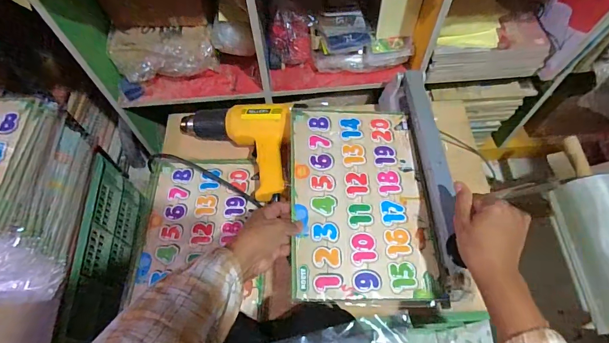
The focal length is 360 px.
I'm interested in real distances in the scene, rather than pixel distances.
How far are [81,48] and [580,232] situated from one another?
979mm

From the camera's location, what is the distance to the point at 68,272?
597mm

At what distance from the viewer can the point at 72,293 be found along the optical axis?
61.3 cm

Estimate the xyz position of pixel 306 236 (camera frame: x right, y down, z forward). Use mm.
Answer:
(2, 90, 502)

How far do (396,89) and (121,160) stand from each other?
2.670 feet

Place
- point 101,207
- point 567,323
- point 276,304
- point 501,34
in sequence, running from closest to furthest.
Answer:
point 276,304
point 501,34
point 101,207
point 567,323

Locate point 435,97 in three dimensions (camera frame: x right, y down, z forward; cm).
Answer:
(27.5, -15.5, 75.1)

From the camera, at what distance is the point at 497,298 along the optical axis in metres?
0.38

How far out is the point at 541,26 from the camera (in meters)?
0.67

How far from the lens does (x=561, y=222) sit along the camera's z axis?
0.73 meters

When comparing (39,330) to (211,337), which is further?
(39,330)

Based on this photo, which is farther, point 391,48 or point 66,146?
point 391,48

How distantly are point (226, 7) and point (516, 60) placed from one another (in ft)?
1.74

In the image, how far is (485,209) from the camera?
423mm

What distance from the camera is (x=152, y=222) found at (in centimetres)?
62.2

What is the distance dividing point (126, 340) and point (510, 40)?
28.47 inches

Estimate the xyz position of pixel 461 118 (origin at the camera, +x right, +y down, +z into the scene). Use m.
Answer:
(0.311, -0.105, 0.710)

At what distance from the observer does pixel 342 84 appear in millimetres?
721

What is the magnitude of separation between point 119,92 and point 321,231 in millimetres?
486

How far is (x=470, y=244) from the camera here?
1.362 feet

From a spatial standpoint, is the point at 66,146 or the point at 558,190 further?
the point at 558,190

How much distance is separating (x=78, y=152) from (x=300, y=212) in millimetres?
426

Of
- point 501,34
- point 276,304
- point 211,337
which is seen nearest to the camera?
point 211,337
